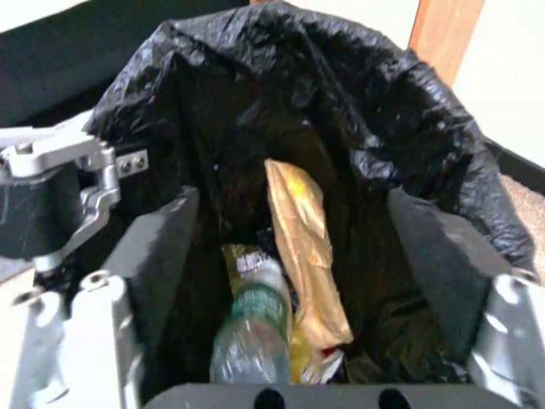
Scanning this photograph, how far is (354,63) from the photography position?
7.43 inches

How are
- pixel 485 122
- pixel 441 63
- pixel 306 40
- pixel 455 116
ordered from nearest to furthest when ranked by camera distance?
pixel 455 116, pixel 306 40, pixel 441 63, pixel 485 122

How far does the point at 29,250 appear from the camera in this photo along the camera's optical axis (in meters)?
0.12

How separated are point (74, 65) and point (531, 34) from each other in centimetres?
88.5

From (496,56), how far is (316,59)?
64.4 centimetres

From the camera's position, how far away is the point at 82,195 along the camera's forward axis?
155mm

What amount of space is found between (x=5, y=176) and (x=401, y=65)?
0.21m

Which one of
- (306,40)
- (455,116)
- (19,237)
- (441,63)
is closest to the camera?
(19,237)

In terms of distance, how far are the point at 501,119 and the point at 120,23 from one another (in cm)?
84.4

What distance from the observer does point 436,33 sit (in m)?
0.48

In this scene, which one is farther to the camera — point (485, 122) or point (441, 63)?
point (485, 122)

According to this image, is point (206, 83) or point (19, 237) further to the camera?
point (206, 83)

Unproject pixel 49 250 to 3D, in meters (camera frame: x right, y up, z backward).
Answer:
(-0.102, -0.015, -0.125)

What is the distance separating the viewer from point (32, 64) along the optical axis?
1.478ft

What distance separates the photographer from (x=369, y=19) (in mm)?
439

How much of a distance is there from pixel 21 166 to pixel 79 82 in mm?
495

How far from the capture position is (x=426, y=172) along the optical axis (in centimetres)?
18.0

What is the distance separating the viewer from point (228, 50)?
19.9cm

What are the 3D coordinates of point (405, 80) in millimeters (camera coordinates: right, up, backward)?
(84, 59, -172)

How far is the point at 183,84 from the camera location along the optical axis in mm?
208

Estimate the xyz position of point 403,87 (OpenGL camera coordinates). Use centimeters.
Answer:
(8.4, 5.7, -17.6)

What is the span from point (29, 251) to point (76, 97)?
1.634ft
